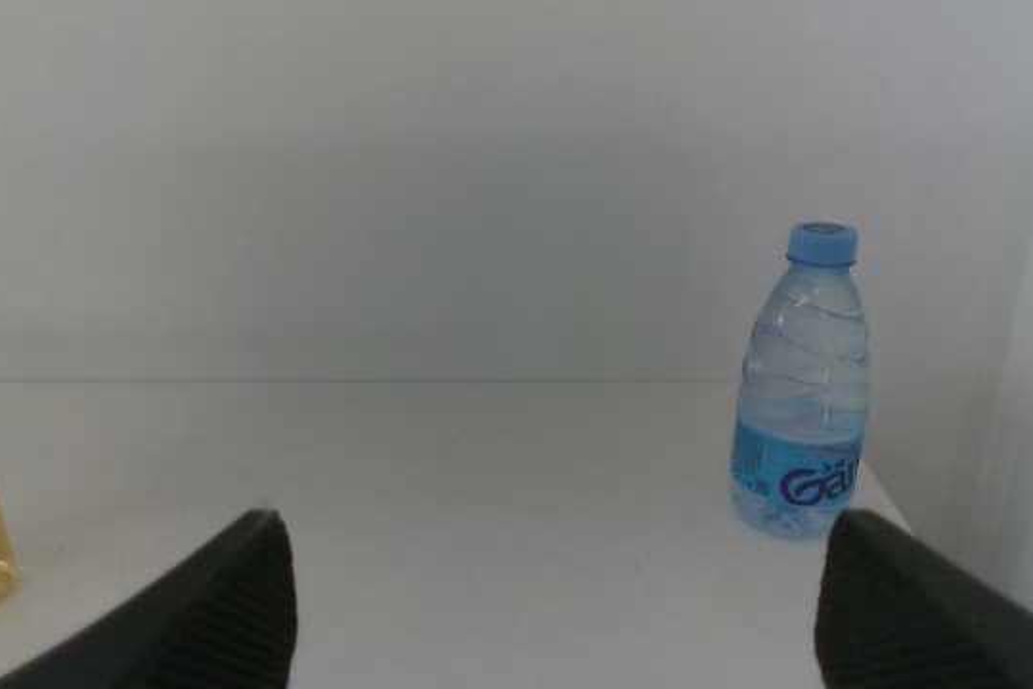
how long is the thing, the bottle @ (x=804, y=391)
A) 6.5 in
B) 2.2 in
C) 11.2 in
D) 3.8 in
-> A) 6.5 in
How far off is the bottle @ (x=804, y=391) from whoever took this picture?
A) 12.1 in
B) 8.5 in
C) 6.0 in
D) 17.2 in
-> D) 17.2 in
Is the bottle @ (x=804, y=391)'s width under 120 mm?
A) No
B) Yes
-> B) Yes
